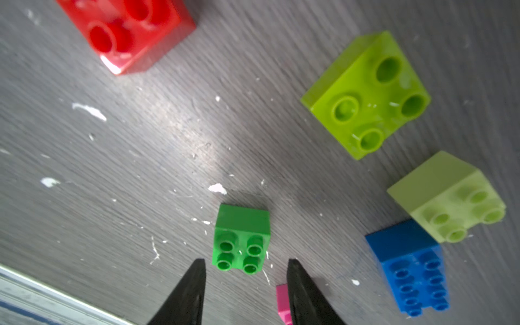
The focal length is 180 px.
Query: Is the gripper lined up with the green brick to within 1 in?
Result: yep
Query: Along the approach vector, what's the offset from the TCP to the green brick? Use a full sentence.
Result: The remaining forward travel before the fingers are even with the green brick is 0.5 in.
